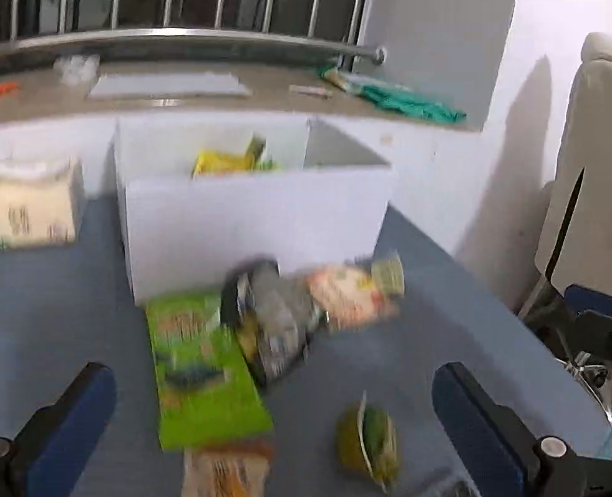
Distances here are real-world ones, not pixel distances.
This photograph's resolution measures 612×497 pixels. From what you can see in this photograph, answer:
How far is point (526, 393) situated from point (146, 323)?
0.366m

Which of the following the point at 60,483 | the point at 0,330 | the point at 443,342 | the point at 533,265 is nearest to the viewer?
the point at 60,483

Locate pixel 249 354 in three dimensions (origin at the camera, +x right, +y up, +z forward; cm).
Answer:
(-4.3, -8.1, 28.3)

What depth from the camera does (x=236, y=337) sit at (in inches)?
11.41

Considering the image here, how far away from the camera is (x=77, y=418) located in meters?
0.074

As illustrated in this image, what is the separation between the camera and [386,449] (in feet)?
0.716

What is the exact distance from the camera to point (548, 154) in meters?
0.926

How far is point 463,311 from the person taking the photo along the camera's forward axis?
1.344 feet

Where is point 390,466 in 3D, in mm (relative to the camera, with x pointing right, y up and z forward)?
(57, -140, 216)

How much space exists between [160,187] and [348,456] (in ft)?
0.778

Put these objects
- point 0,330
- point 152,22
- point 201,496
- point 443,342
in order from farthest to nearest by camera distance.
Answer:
point 152,22 → point 443,342 → point 0,330 → point 201,496

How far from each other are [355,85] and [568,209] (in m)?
0.561

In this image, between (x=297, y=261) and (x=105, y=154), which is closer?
(x=297, y=261)

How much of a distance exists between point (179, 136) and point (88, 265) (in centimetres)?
20.4

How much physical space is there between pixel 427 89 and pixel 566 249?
0.522 metres

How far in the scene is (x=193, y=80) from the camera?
25.26 inches

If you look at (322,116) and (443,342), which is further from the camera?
(322,116)

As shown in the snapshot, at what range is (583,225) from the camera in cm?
68.2

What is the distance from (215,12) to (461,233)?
0.823 meters

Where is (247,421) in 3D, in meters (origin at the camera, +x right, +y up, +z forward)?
(-0.038, -0.118, 0.242)

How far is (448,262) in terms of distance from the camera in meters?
0.494

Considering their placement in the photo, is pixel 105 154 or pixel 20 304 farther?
pixel 105 154

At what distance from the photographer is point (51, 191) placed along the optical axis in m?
0.332
